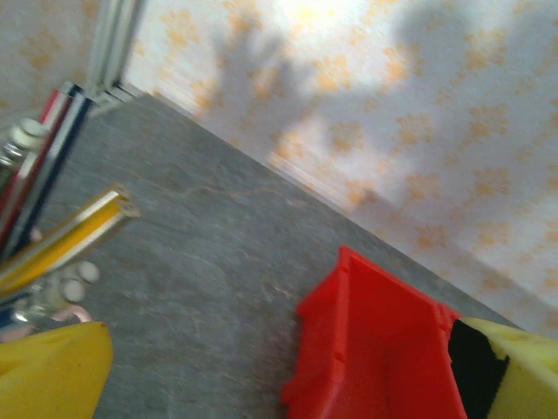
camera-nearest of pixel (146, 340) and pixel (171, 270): Pixel (146, 340).
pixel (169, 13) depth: 18.7 inches.
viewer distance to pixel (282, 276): 14.9 inches.
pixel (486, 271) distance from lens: 22.9 inches.
